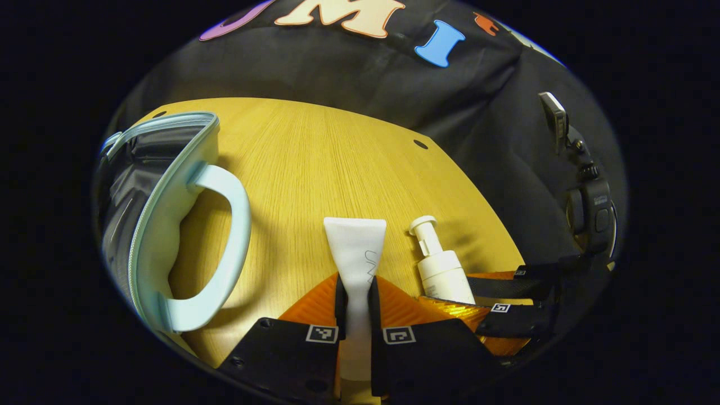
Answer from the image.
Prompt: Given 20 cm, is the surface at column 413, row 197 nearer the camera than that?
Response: Nope

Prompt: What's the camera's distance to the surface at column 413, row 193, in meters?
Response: Its depth is about 0.291 m.

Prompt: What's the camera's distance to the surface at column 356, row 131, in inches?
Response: Estimated at 15.7 in.

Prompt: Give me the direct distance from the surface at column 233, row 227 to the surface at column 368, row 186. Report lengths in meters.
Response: About 0.196 m apart.

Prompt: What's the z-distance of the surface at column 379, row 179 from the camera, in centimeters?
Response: 28.2 cm from the camera.

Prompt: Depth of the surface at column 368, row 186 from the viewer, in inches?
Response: Estimated at 10.2 in.

